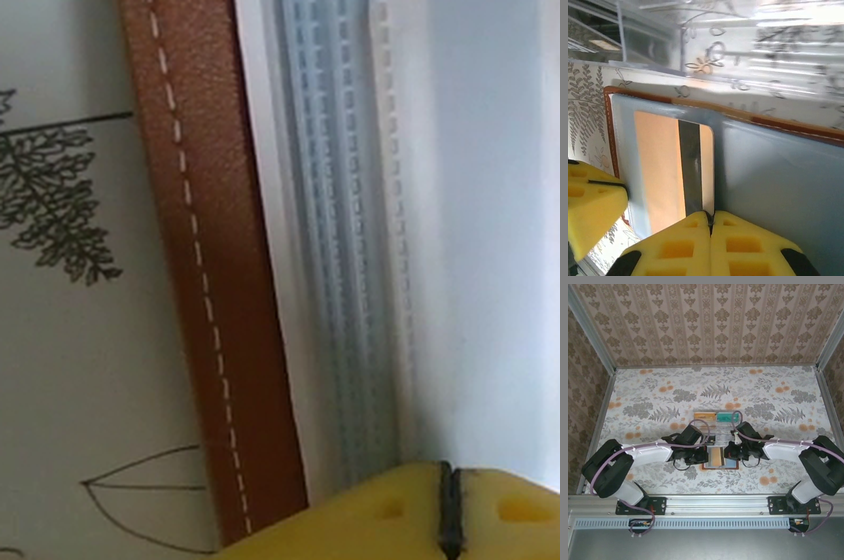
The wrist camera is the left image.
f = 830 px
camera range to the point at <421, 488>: 0.084 m
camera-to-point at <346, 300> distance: 0.085 m
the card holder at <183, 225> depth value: 0.082 m
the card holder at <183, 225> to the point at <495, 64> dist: 0.034 m
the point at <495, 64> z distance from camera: 0.075 m
